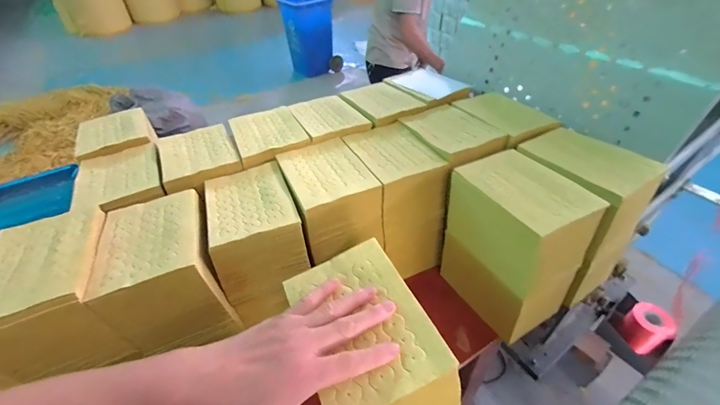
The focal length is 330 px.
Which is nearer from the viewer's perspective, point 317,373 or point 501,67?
point 317,373

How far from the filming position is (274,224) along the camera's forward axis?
1.448ft

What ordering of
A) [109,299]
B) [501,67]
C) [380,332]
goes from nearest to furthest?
[380,332], [109,299], [501,67]

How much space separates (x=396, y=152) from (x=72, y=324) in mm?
475

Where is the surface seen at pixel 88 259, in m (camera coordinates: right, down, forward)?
(-0.320, 0.068, 0.391)

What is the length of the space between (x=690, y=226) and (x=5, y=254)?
80.01 inches

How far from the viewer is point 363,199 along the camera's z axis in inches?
18.92

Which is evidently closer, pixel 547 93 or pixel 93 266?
pixel 93 266

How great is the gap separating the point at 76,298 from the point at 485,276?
519 millimetres

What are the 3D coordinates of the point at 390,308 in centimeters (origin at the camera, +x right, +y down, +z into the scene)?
(2.9, 10.1, 31.8)

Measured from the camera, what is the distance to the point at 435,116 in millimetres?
629

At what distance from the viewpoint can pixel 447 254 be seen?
1.898 feet

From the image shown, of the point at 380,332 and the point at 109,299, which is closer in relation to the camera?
the point at 380,332

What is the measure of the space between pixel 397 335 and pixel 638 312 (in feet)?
4.173

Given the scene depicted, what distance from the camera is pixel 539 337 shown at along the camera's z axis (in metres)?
1.150

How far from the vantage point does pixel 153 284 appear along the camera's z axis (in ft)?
1.239

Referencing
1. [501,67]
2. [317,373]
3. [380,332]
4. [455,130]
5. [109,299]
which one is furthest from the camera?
[501,67]

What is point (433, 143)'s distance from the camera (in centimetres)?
56.4

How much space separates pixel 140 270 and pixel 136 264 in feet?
0.045

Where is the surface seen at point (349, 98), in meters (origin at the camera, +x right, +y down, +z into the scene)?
(-0.022, -0.214, 0.684)

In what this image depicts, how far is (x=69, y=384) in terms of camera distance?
0.822 feet

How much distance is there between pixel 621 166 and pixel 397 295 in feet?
1.204

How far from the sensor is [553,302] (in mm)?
521
